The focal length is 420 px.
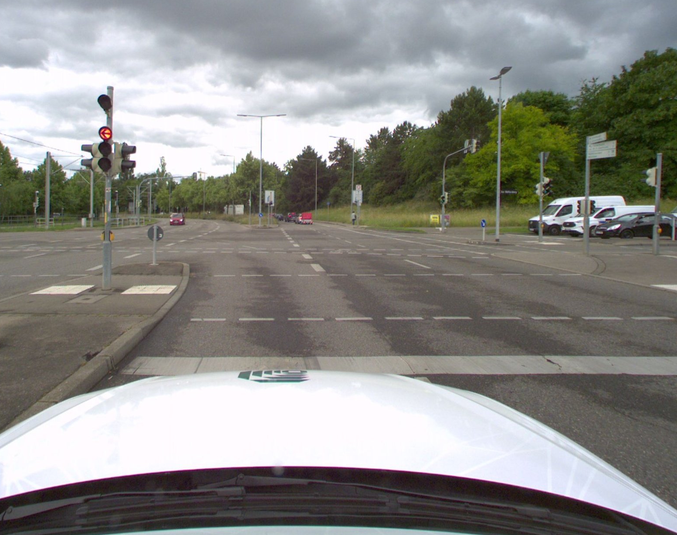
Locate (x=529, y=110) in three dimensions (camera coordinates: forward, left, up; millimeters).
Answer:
(50779, -21320, 17939)

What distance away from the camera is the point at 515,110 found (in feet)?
162

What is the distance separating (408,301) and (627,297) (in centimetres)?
384

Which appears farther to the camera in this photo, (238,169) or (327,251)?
(238,169)

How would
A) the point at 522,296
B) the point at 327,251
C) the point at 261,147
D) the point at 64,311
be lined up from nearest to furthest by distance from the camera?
1. the point at 64,311
2. the point at 522,296
3. the point at 327,251
4. the point at 261,147

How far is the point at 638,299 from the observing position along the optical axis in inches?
324

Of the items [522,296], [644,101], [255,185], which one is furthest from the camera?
[255,185]

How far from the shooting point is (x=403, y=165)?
231 ft

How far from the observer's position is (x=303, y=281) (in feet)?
30.6

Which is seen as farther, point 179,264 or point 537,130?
point 537,130

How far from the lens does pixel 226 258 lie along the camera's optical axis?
43.8 ft

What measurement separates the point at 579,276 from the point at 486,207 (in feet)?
139

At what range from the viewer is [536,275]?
1076 centimetres

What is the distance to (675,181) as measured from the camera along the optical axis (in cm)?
4745

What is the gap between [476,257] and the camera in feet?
48.3

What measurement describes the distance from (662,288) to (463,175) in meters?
43.1

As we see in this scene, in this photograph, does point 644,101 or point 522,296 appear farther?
point 644,101

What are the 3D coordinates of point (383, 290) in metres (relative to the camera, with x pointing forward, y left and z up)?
(8.40, -0.76, -0.41)

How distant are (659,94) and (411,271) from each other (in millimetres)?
49493

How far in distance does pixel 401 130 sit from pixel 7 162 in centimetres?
6147

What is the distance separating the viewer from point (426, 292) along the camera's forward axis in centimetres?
842

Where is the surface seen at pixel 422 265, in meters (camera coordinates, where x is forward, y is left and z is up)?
(12.30, -2.20, 0.09)

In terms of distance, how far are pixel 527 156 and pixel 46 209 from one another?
71167mm
